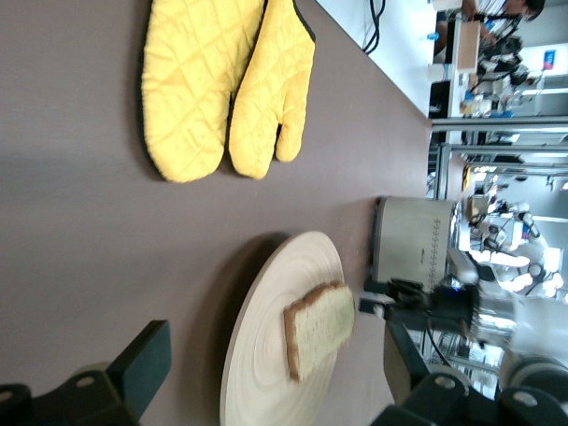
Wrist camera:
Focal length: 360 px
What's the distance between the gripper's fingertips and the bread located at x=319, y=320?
35.8 centimeters.

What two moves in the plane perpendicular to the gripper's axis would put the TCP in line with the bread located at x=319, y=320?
Right 3.6 centimeters and down 12.9 centimeters.

